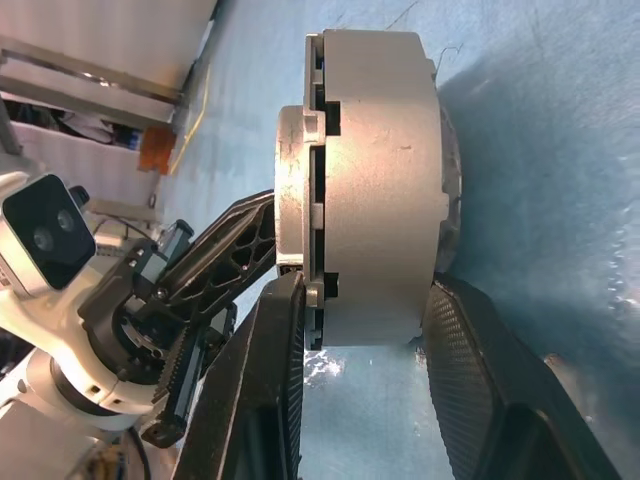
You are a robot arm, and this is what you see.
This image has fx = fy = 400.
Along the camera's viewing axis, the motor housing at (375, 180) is 84 mm out.
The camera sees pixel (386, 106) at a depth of 87 mm.
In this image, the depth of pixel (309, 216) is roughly 88 mm.
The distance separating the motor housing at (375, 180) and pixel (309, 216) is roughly 16 mm.
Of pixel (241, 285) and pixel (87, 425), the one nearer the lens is pixel (241, 285).
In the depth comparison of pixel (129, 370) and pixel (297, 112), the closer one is pixel (297, 112).
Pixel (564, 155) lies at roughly 101 mm from the camera.
